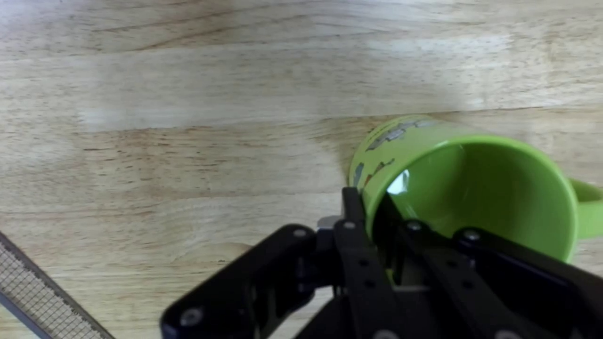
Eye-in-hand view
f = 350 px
depth diff the spot at (357,35) - the spot at (525,217) - 5 centimeters
camera depth of the spot at (61,147) - 24 centimeters
the spot at (586,73) z distance from camera - 21 centimeters
distance the spot at (195,78) to the spot at (417,89) - 14 centimeters
depth to the spot at (195,78) - 23 centimeters
distance from camera to the spot at (417,89) - 22 centimeters
camera-to-spot at (548,89) distance - 21 centimeters
